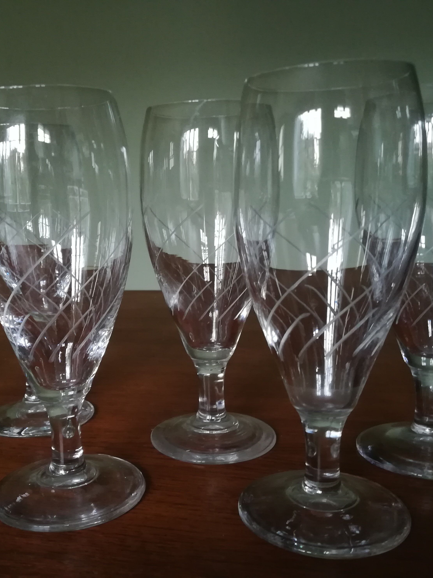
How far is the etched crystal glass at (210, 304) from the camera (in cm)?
29.7
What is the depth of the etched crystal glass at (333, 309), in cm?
22.4
